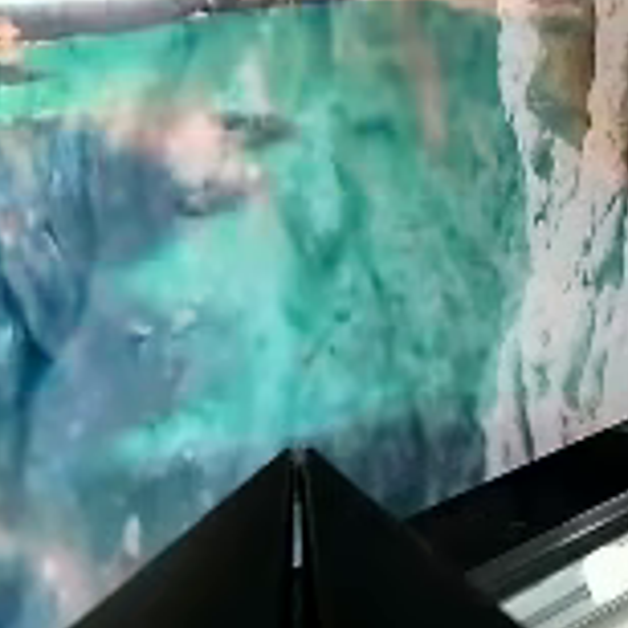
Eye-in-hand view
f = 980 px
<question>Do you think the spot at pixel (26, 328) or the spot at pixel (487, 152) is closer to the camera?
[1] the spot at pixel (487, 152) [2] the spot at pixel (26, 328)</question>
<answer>2</answer>
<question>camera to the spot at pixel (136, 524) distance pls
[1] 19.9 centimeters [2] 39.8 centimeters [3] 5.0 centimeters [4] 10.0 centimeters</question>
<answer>2</answer>
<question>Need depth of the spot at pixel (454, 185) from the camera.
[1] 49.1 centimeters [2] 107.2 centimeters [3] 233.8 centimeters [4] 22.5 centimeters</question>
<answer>1</answer>
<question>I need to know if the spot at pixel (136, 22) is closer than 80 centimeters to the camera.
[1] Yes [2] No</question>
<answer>1</answer>
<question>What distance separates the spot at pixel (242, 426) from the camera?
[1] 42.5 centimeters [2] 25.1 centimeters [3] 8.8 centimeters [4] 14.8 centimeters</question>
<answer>1</answer>
